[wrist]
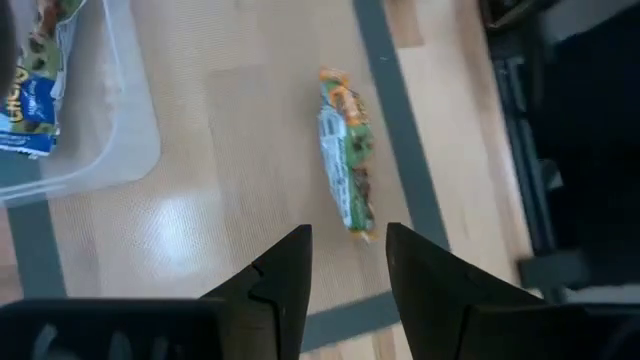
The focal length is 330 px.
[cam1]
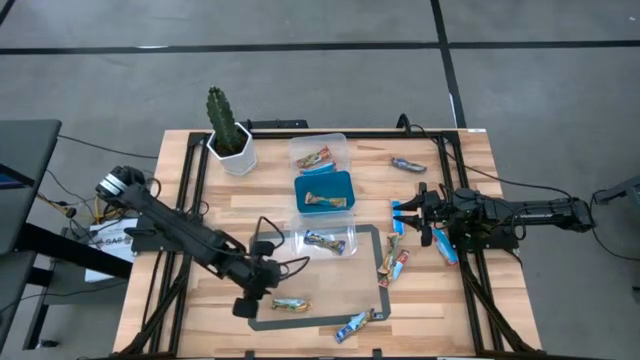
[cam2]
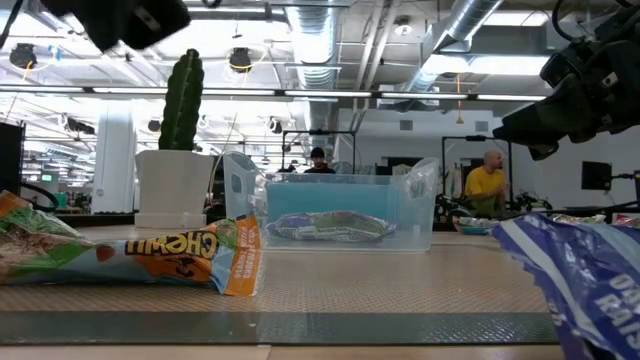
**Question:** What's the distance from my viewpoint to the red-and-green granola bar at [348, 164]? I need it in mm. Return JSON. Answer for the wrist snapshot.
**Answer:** {"result_mm": 233}

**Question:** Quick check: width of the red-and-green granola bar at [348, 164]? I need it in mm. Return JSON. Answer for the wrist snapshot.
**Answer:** {"result_mm": 36}

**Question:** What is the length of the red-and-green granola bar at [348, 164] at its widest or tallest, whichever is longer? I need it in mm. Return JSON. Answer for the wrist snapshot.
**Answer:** {"result_mm": 114}

